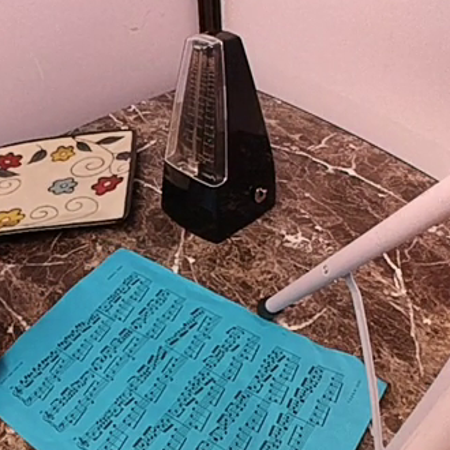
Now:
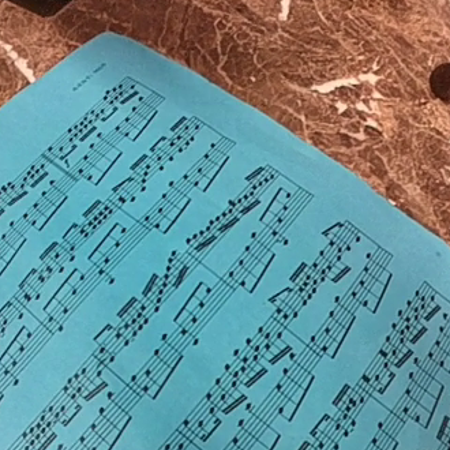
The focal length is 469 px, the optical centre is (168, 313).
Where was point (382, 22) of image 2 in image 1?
[233, 274]
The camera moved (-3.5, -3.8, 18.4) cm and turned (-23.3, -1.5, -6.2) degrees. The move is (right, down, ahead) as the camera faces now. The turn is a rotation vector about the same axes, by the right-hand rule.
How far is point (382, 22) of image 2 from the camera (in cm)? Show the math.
Match in image 1: (233, 274)
Lens distortion: too large to triangulate
Estimated depth ≈ 21.1 cm
